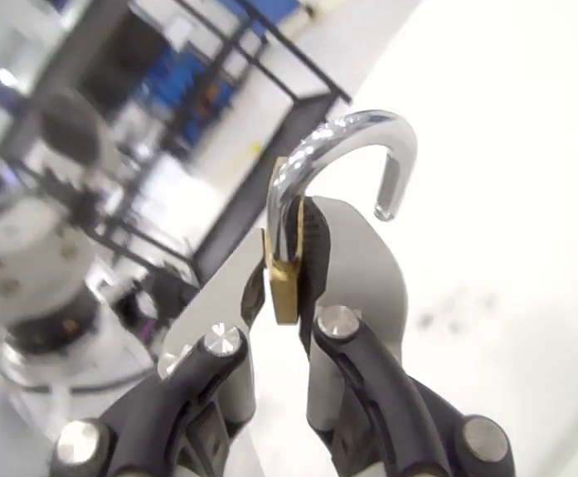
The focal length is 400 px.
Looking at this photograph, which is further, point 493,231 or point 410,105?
point 410,105

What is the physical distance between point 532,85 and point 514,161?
0.250 ft

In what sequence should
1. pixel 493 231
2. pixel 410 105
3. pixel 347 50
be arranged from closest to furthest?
pixel 493 231 < pixel 410 105 < pixel 347 50

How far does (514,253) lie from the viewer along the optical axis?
25.1 cm

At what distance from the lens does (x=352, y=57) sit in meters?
2.610

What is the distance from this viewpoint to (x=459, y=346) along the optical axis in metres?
0.248

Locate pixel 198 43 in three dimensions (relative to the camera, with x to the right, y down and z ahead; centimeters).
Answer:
(-69.3, -146.9, 298.4)

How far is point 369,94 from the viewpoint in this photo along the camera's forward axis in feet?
1.810

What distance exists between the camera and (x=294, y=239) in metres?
0.107

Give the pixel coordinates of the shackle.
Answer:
(349,128)

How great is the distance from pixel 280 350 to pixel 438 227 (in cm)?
19.8

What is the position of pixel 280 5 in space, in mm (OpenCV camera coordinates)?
(-91, -2217, 3749)

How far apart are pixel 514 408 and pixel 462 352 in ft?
0.152

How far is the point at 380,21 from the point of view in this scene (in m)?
2.538

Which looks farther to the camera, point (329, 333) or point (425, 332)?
point (425, 332)

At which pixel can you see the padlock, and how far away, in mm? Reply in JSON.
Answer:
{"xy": [284, 289], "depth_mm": 108}

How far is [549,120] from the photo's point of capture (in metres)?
0.280

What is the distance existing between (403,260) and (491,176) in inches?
3.68

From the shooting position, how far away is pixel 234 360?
79mm
